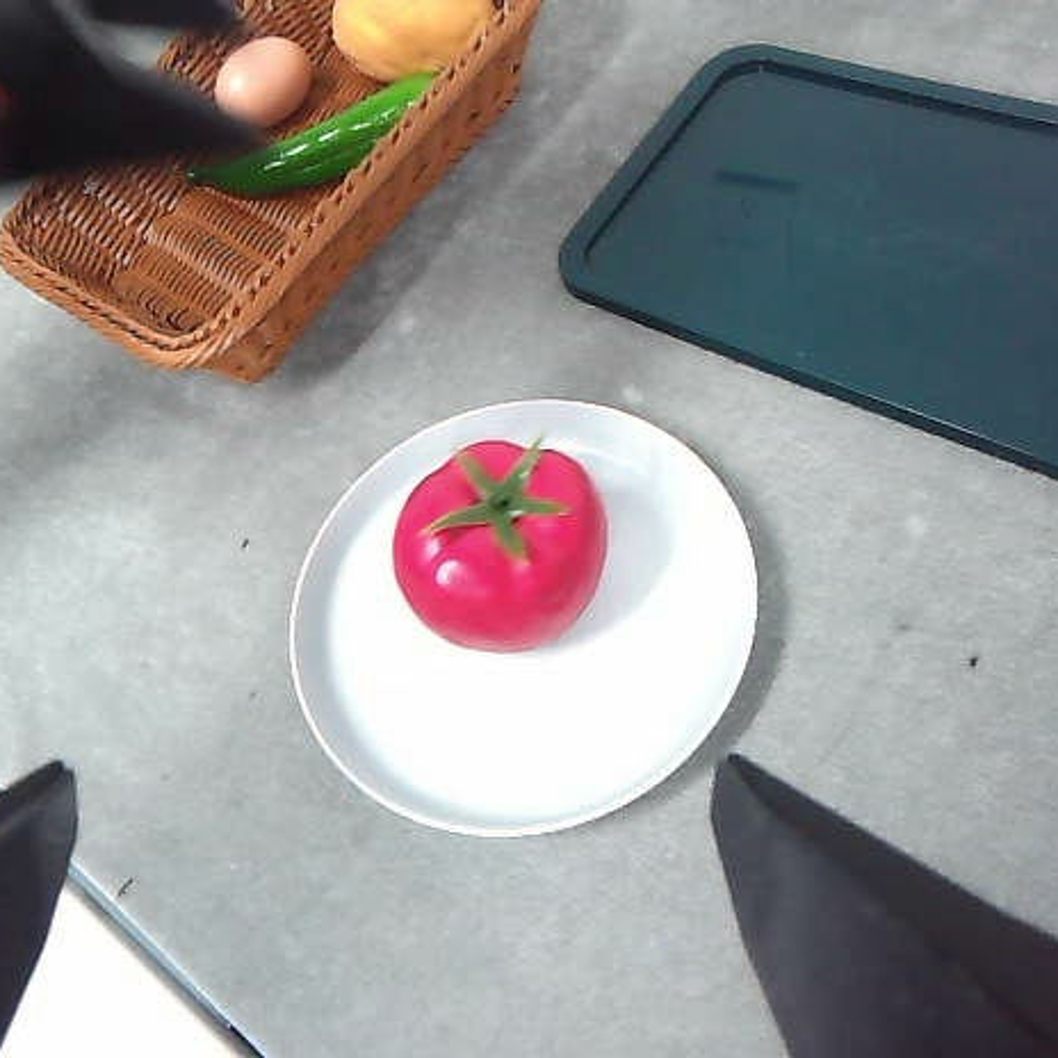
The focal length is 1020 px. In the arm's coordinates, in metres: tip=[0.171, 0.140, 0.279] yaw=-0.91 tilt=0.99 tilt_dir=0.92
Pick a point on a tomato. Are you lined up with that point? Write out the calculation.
Tomato: at (500, 541)
Going straight down, the gripper lands at: (692, 1054)
Error right in the picture: about -0.033 m
Error up in the picture: about 0.156 m
Picture right, in the arm's axes = (cos(yaw), sin(yaw)) = (cos(-0.91), sin(-0.91)) = (0.614, -0.790)
Picture up, in the arm's axes = (-sin(yaw), cos(yaw)) = (0.790, 0.614)
Move = error right * picture right + error up * picture up = -0.033 * (0.614, -0.790) + 0.156 * (0.790, 0.614) = (0.103, 0.122) m
New position = tip + move = (0.171, 0.140) + (0.103, 0.122) = (0.274, 0.262) m
Distance to move = sqrt(0.103^2 + 0.122^2) = 0.160 m
Lined up (within 0.02 m)? 0.160 >= 0.02, so no
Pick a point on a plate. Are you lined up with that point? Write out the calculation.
Plate: at (475, 742)
Going straight down, the gripper lands at: (692, 1054)
Error right in the picture: about -0.064 m
Error up in the picture: about 0.110 m
Picture right, in the arm's axes = (cos(yaw), sin(yaw)) = (cos(-0.91), sin(-0.91)) = (0.614, -0.790)
Picture up, in the arm's axes = (-sin(yaw), cos(yaw)) = (0.790, 0.614)
Move = error right * picture right + error up * picture up = -0.064 * (0.614, -0.790) + 0.110 * (0.790, 0.614) = (0.048, 0.118) m
New position = tip + move = (0.171, 0.140) + (0.048, 0.118) = (0.219, 0.258) m
Distance to move = sqrt(0.048^2 + 0.118^2) = 0.127 m
Lined up (within 0.02 m)? 0.127 >= 0.02, so no
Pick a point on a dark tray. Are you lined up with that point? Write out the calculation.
Dark tray: at (881, 238)
Going straight down, the gripper lands at: (692, 1054)
Error right in the picture: about 0.126 m
Error up in the picture: about 0.304 m
Picture right, in the arm's axes = (cos(yaw), sin(yaw)) = (cos(-0.91), sin(-0.91)) = (0.614, -0.790)
Picture up, in the arm's axes = (-sin(yaw), cos(yaw)) = (0.790, 0.614)
Move = error right * picture right + error up * picture up = 0.126 * (0.614, -0.790) + 0.304 * (0.790, 0.614) = (0.318, 0.087) m
New position = tip + move = (0.171, 0.140) + (0.318, 0.087) = (0.489, 0.227) m
Distance to move = sqrt(0.318^2 + 0.087^2) = 0.330 m
Lined up (within 0.02 m)? 0.330 >= 0.02, so no
